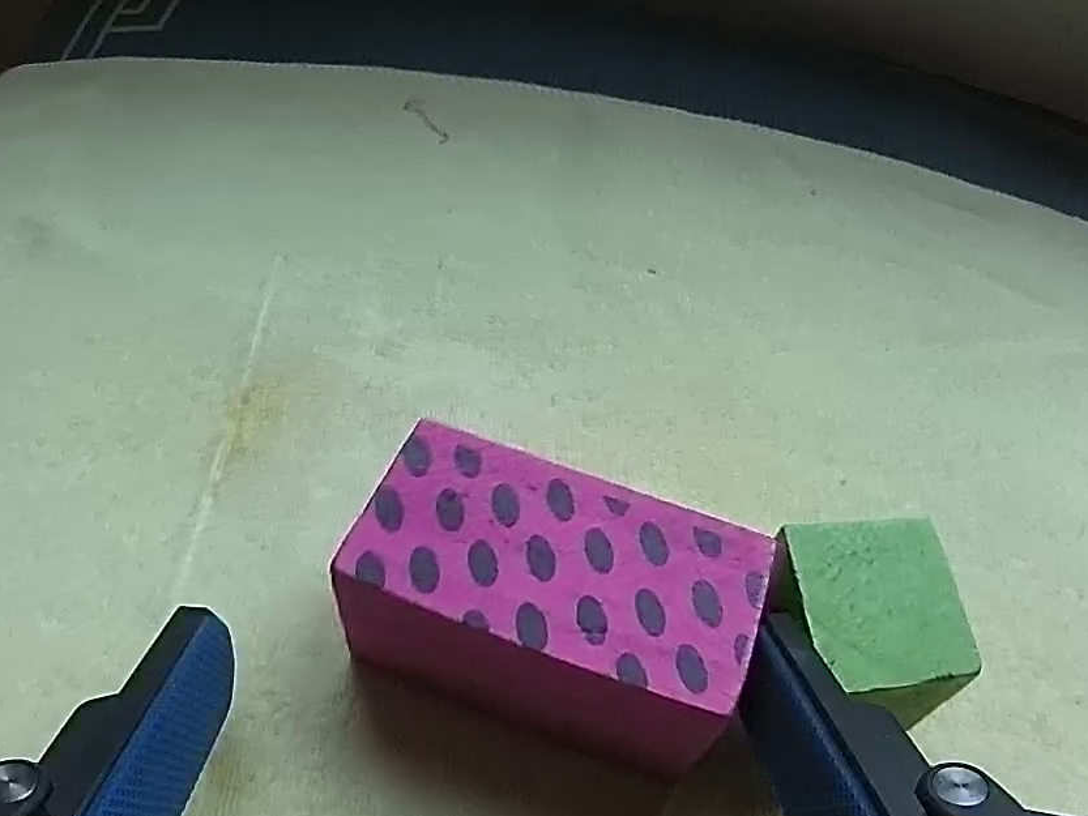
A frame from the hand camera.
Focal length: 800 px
farthest of the pale yellow cloth at pixel [103, 371] and the pink dotted block at pixel [597, 612]: the pale yellow cloth
viewer distance to the green cube at pixel [873, 589]: 0.105 metres
the pink dotted block at pixel [597, 612] end-to-end length: 0.057 metres
